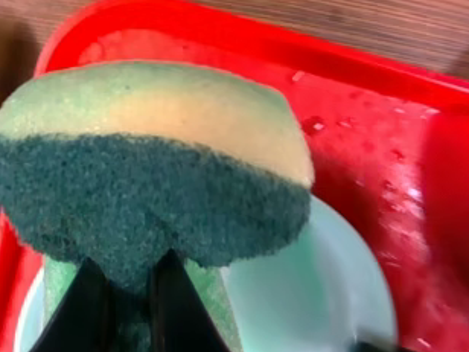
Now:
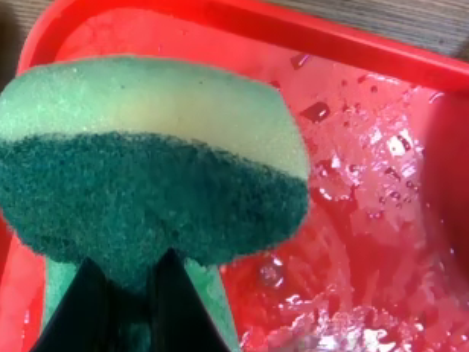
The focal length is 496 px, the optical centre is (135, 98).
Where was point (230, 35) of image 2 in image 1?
[228, 53]
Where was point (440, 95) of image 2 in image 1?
[433, 111]
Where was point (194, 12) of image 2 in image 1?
[193, 32]
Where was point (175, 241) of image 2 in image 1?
moved
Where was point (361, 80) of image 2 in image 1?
[355, 95]
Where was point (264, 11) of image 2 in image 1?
[256, 30]
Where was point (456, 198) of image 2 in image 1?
[455, 213]
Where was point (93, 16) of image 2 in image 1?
[102, 34]
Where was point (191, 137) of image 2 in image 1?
moved
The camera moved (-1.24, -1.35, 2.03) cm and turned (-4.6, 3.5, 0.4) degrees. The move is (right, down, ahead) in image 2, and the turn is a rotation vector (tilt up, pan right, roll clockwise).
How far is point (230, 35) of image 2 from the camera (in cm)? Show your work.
In image 1: (228, 53)
Lens distortion: small
With the camera's turn undone = (228, 53) rotated by (4.6, -3.5, -0.4) degrees = (197, 13)
Shift in x = 197 - 230 = -33 px
Pixels from centre = 197 - 135 = 62 px
Depth = (focal length * move right - pixels from centre * move ahead) / shift = (496 * (-1.24) - 62 * 2.03) / (-33) = (-615.04 - 125.86) / (-33) = -740.9 / (-33) = 22.5 cm
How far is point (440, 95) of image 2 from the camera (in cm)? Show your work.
In image 1: (433, 111)
Lens distortion: small
With the camera's turn undone = (433, 111) rotated by (4.6, -3.5, -0.4) degrees = (393, 69)
Shift in x = 393 - 440 = -47 px
Pixels from centre = 393 - 135 = 258 px
Depth = (focal length * move right - pixels from centre * move ahead) / shift = (496 * (-1.24) - 258 * 2.03) / (-47) = (-615.04 - 523.74) / (-47) = -1138.78 / (-47) = 24.2 cm
